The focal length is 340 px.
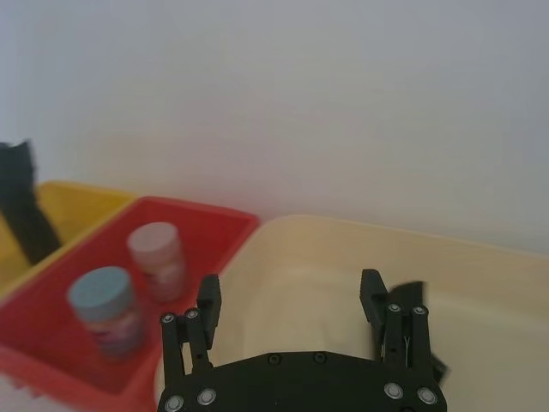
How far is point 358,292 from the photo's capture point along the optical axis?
1.266ft

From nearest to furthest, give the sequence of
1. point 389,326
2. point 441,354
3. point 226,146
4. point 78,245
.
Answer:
point 389,326 → point 441,354 → point 78,245 → point 226,146

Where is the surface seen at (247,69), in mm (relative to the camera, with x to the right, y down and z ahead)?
(-33, -158, 390)

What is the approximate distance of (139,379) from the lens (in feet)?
0.790

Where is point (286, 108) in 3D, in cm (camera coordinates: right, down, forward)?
(1.2, -11.6, 40.1)

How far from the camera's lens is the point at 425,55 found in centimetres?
32.7

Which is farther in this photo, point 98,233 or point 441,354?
point 98,233

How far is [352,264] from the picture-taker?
0.396 m

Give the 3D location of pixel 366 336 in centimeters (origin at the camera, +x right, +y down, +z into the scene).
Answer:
(9.2, 13.3, 34.0)

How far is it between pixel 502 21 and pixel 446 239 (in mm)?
206

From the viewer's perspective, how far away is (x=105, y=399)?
9.04 inches

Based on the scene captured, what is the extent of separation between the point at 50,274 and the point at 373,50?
0.412 metres

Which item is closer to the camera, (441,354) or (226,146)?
(441,354)

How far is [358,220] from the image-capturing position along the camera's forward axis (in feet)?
1.466

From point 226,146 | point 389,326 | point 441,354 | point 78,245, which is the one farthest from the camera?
point 226,146

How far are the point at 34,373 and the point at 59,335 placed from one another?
120 millimetres

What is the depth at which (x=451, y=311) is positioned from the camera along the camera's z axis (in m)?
0.354

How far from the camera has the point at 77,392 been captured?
0.233 m

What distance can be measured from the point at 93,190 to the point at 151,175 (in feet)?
0.277

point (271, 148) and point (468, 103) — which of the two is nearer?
point (468, 103)

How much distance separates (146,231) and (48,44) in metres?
0.313

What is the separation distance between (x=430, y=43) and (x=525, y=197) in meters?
0.197

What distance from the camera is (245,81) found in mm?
398
